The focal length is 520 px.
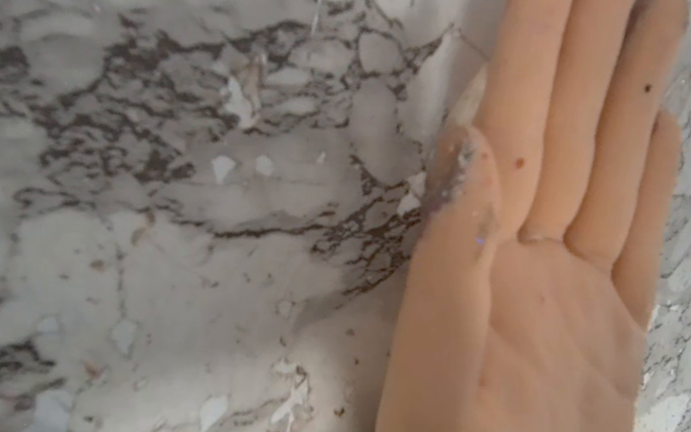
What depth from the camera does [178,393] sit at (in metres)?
0.10

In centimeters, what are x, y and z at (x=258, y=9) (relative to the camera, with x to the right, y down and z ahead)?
(-1.7, -3.7, 9.9)

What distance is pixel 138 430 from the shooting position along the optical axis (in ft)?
0.32

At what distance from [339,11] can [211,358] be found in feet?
0.24

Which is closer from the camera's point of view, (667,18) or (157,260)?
(157,260)

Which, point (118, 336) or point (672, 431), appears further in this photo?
point (672, 431)

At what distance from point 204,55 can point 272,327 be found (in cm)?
5.4

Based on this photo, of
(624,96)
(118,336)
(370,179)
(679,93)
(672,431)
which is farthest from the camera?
(672,431)

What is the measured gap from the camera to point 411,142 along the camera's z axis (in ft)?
0.41

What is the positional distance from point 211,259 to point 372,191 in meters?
0.04

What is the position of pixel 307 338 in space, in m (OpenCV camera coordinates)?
(-0.009, 0.026, 0.117)

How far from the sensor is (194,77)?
3.68 inches

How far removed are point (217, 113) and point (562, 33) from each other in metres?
0.08

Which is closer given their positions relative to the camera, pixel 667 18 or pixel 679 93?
pixel 667 18

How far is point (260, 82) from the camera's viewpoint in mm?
101

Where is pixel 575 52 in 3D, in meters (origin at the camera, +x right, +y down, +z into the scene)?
(0.056, -0.037, 0.132)

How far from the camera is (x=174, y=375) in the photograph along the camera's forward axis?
100 millimetres

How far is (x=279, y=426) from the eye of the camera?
0.12 m

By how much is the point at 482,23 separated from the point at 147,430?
117mm

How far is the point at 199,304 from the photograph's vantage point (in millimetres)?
101

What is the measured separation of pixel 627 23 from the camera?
5.75 inches

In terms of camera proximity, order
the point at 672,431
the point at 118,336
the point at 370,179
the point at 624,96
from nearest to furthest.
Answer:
1. the point at 118,336
2. the point at 370,179
3. the point at 624,96
4. the point at 672,431

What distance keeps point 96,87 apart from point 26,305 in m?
0.04
